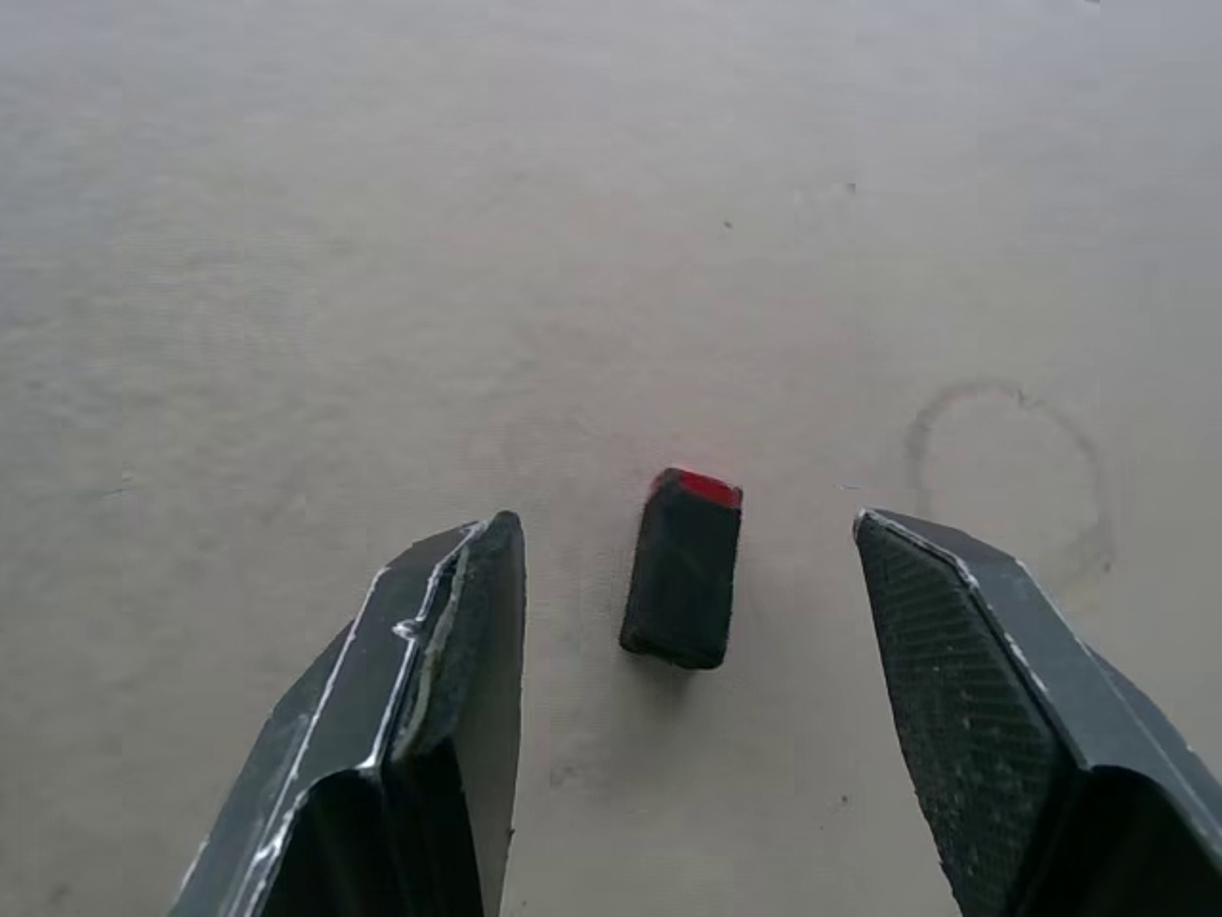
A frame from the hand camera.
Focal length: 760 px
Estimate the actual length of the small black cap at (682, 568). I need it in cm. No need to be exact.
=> approximately 3 centimetres
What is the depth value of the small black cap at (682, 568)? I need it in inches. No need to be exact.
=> approximately 5 inches
